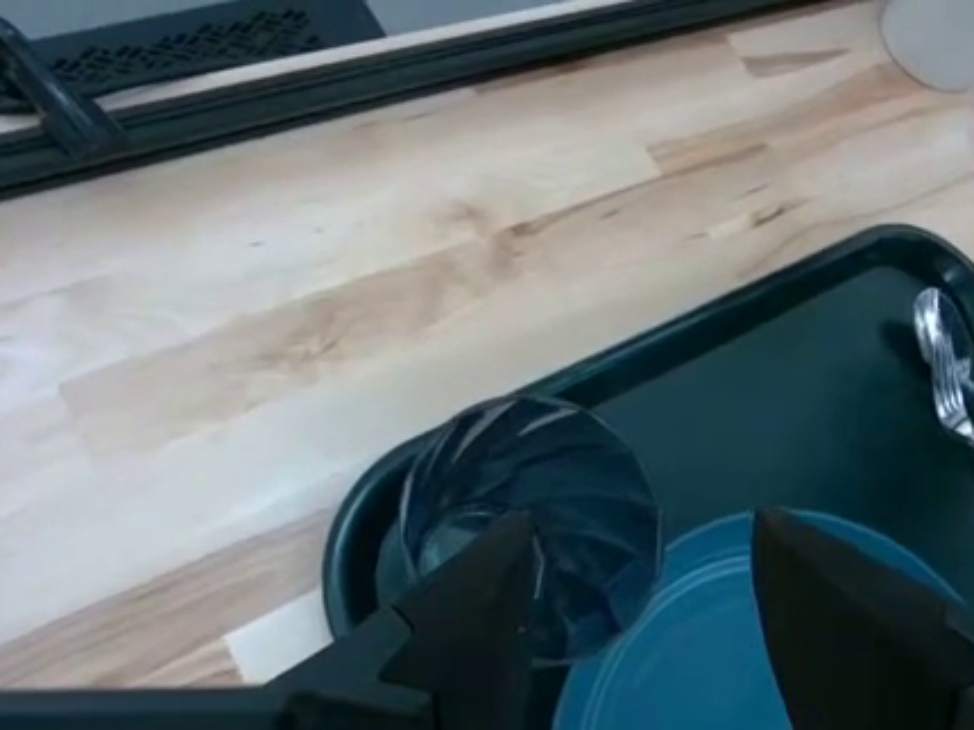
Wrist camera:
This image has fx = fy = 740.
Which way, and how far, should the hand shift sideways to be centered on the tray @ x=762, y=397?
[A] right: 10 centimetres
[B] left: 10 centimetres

A

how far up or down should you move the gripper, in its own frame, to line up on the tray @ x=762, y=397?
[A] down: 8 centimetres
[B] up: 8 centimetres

A

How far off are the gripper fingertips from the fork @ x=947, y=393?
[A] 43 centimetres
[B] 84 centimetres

A

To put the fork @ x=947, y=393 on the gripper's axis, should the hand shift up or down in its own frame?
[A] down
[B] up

A

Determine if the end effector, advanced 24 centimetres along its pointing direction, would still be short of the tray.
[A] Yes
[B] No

A

